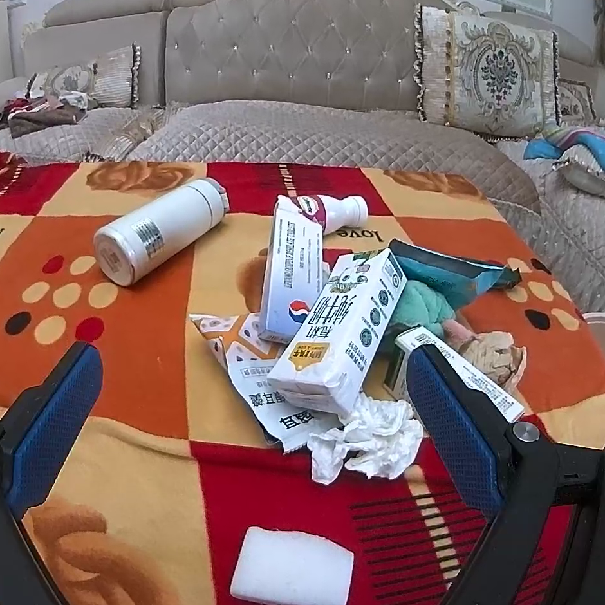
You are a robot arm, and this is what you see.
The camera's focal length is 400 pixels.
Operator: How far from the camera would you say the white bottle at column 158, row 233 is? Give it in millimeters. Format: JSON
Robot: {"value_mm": 388}
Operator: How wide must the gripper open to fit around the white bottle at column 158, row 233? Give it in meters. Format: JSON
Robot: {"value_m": 0.061}
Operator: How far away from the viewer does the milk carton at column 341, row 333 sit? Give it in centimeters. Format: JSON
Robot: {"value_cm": 23.0}
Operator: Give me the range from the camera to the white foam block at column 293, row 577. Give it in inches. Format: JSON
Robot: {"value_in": 5.6}
